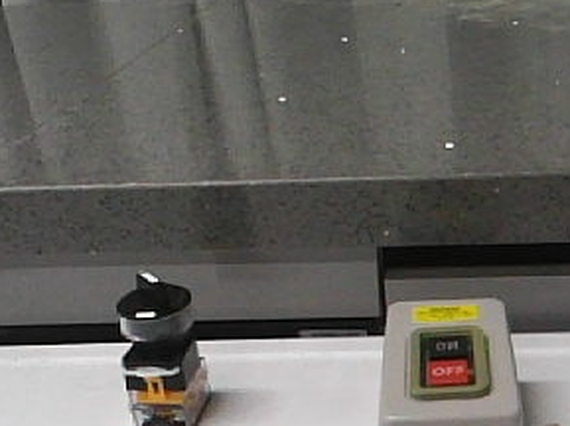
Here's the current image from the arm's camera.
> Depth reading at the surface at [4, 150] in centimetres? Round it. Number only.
60
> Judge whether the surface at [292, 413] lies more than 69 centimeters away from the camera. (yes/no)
No
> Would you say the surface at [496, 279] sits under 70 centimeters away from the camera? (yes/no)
Yes
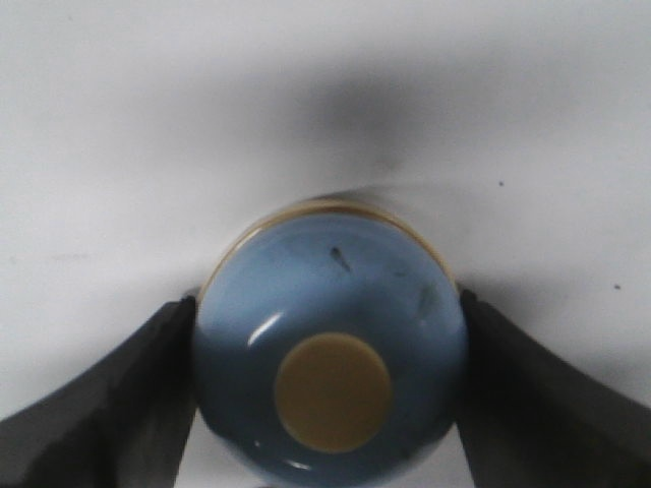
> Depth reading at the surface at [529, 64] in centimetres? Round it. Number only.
13
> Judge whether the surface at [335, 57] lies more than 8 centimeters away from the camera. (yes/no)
Yes
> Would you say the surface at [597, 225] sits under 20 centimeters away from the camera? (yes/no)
Yes
